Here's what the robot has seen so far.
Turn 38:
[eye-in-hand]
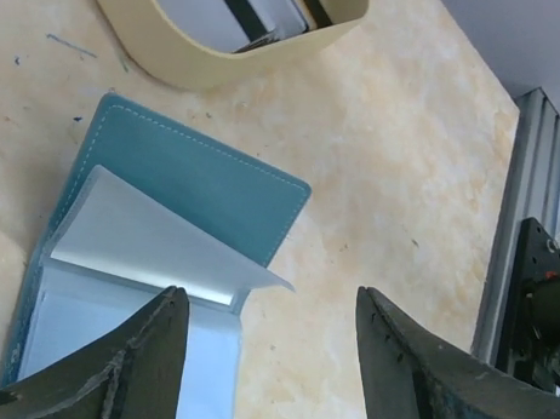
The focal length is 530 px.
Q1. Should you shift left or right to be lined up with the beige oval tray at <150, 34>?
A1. left

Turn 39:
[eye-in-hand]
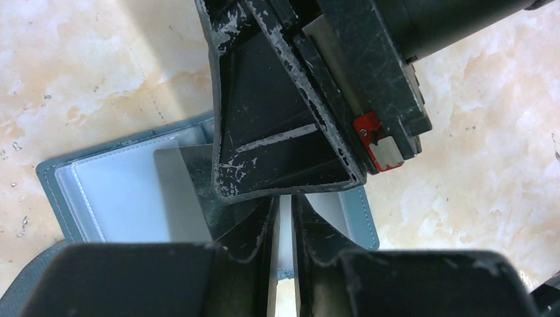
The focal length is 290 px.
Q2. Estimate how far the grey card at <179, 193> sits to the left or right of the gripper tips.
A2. left by 55 mm

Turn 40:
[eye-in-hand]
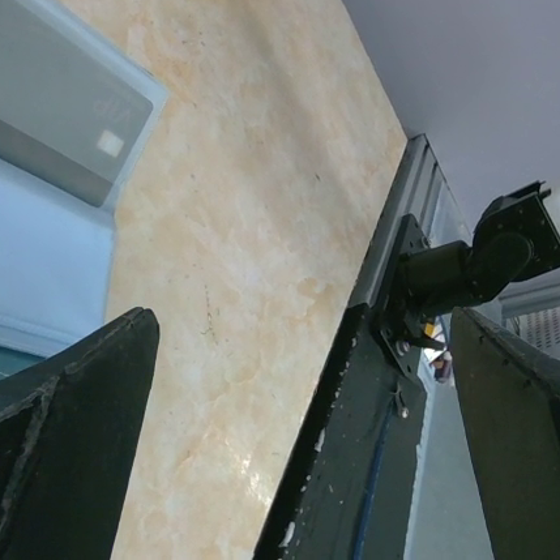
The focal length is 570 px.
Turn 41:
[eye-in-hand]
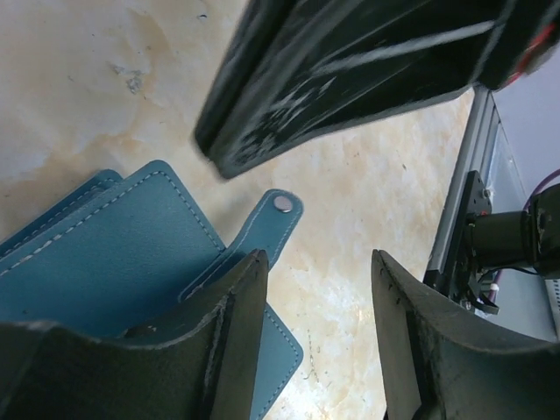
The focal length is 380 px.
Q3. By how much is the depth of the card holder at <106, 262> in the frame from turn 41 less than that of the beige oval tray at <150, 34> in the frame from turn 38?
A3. 135 mm

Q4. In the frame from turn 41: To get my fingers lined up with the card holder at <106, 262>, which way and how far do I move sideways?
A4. left by 65 mm

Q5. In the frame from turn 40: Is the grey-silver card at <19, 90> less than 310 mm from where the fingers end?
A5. yes

